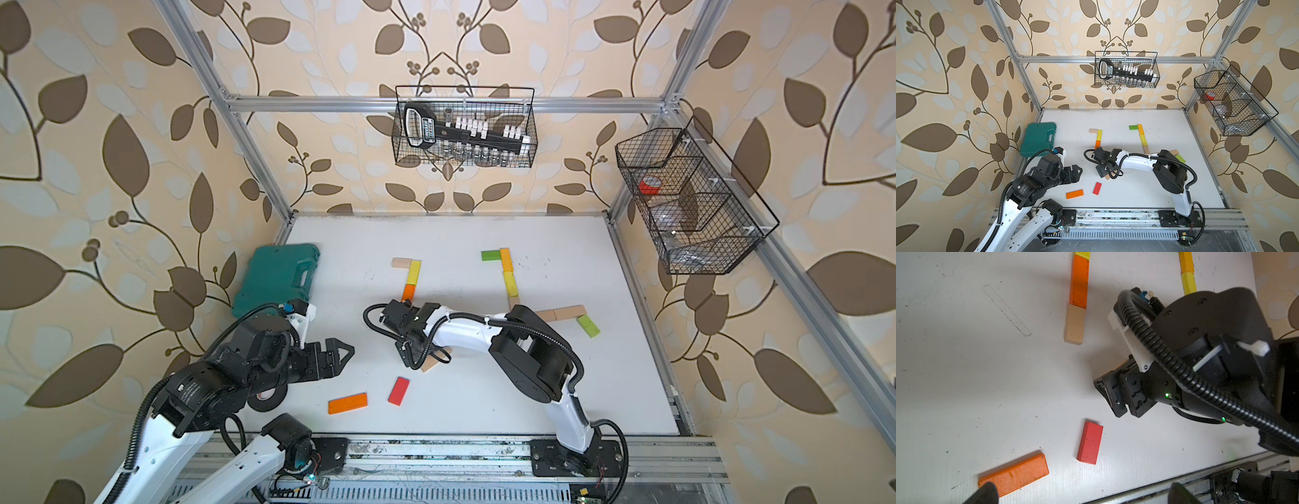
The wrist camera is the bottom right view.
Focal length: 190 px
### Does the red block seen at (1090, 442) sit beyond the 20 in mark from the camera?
Nope

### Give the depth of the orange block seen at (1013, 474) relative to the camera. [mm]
236 mm

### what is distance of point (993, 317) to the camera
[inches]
10.4 in

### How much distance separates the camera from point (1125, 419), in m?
0.352 m

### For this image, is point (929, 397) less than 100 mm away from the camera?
Nope

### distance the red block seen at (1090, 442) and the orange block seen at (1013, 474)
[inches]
4.7 in

